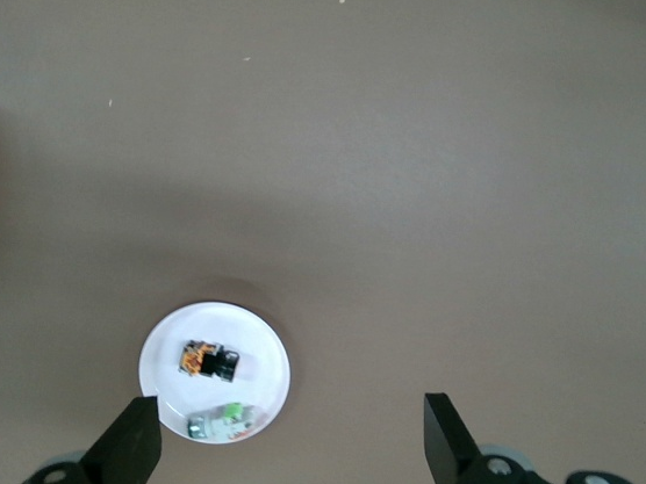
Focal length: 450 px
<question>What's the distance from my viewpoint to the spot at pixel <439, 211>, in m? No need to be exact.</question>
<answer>roughly 0.55 m</answer>
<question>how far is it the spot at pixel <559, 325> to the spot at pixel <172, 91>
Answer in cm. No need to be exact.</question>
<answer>roughly 56 cm</answer>
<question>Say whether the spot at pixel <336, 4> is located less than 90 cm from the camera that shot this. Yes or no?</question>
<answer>yes</answer>
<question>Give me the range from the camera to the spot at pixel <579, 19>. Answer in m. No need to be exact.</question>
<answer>roughly 0.52 m</answer>
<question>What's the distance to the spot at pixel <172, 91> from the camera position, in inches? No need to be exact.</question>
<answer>roughly 20 in</answer>
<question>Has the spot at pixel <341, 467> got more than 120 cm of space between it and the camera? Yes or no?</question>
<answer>no</answer>
